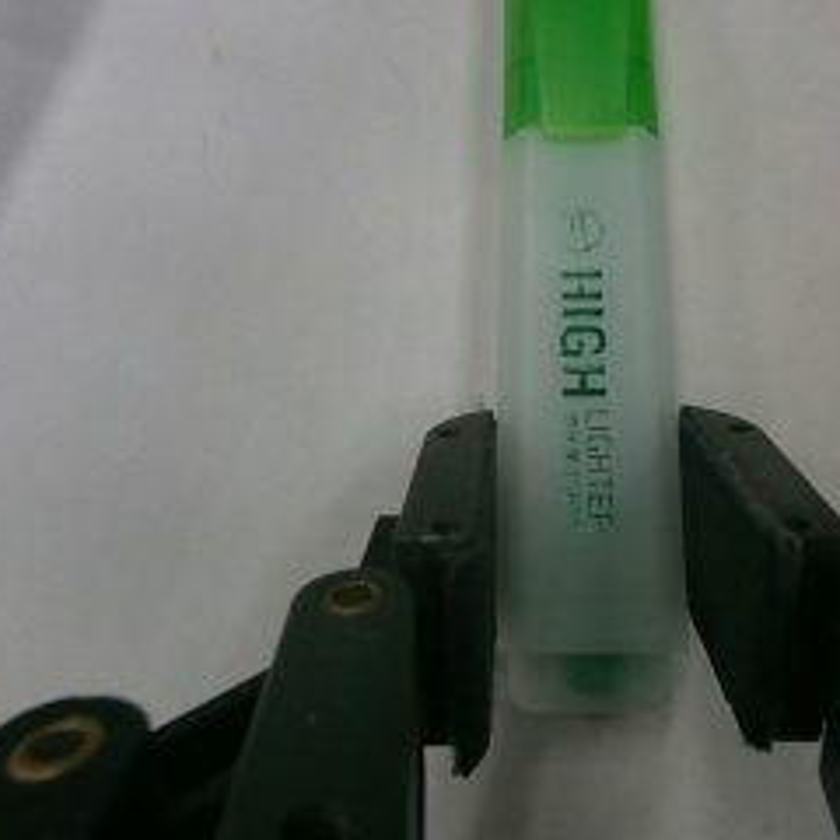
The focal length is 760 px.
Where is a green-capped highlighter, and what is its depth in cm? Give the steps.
Pixel: (589, 474)
Endpoints: (501, 357), (669, 355)
Apparent size = √((669 − 501)² + (357 − 355)²) = 168 px
Real size ≈ 2.0 cm
Depth = focal length × real size ÷ apparent size = 760 × 2.0 ÷ 168 = 9.0 cm
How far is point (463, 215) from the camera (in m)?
0.124
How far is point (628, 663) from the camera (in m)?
0.087
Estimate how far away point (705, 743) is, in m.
0.104
